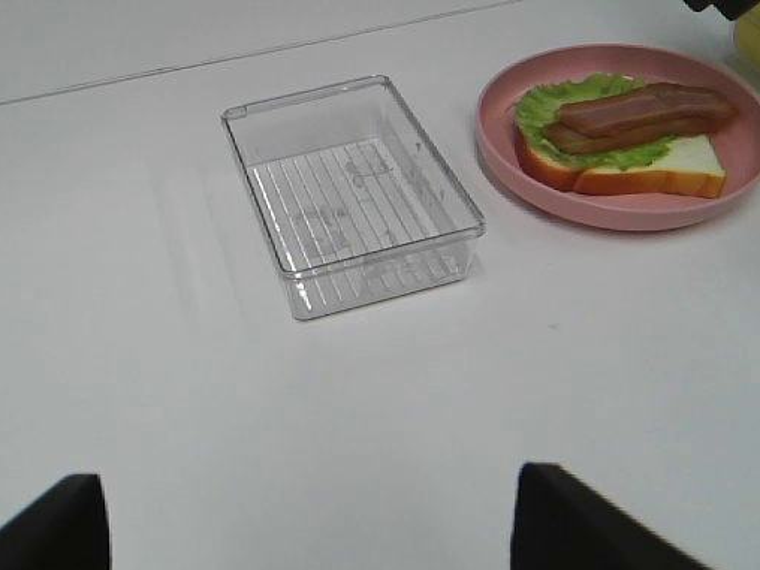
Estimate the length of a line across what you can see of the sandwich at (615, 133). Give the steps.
Real size ≈ 13.3 cm
Endpoints: (516, 131), (707, 136)
Size in pixels = √((707 − 516)² + (136 − 131)²) = 191 px
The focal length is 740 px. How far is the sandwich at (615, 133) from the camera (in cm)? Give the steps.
Depth = focal length × real size ÷ size in pixels = 740 × 13.3 ÷ 191 = 51.5 cm
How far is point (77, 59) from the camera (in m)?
0.716
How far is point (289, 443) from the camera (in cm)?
41.8
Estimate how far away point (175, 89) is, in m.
0.671
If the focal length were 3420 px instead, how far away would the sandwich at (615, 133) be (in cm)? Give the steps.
Depth = focal length × real size ÷ size in pixels = 3420 × 13.3 ÷ 191 = 238.1 cm
